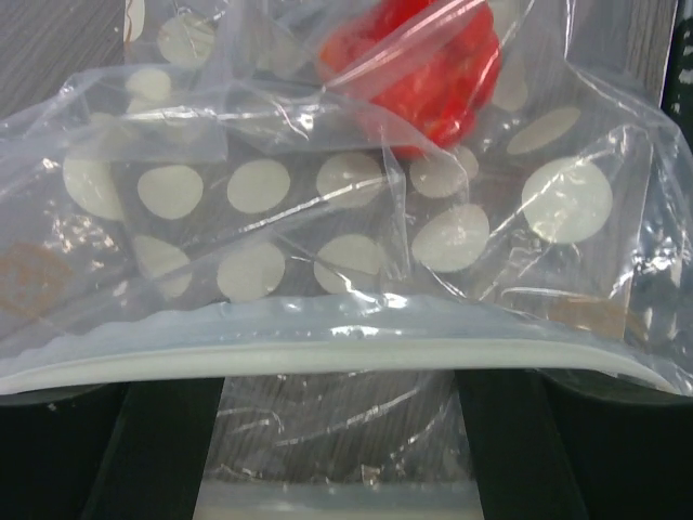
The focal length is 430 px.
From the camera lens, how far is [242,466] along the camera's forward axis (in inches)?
5.79

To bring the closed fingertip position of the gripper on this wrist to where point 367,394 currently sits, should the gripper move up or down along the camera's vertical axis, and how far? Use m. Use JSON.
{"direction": "down", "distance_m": 0.030}

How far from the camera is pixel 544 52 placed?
0.668 feet

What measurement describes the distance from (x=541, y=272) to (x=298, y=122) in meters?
0.119

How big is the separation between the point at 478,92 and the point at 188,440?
16.1 cm

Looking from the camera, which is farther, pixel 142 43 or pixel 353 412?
pixel 142 43

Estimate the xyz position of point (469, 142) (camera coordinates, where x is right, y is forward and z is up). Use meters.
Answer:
(0.054, 0.188, 0.053)

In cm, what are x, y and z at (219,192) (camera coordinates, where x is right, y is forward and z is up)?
(-5.6, 18.5, 3.0)

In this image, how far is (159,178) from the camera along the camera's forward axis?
190 mm

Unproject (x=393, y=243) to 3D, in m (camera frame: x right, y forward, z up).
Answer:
(0.018, 0.165, 0.007)

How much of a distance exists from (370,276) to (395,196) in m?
0.037

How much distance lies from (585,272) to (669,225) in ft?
0.129

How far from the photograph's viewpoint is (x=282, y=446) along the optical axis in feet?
0.486

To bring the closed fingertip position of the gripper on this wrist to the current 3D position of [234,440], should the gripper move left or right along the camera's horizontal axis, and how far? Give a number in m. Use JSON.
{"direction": "left", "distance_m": 0.038}

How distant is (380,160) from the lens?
17.9 centimetres

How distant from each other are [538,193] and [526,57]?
77 millimetres

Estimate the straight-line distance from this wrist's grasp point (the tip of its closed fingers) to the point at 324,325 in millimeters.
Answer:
11

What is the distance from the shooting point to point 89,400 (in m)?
0.066

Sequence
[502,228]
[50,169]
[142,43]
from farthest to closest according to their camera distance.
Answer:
[142,43] > [50,169] > [502,228]

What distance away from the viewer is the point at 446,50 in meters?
0.167

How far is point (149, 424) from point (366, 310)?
0.282 ft

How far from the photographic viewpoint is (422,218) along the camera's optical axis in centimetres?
17.1

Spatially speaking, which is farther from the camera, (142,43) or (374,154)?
(142,43)

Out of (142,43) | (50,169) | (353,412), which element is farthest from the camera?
(142,43)

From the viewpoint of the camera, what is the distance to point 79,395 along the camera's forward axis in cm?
6.6

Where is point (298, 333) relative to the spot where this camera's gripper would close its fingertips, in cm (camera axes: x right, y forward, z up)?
(-1.5, 0.5, -0.9)

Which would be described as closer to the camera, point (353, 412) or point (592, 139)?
point (353, 412)
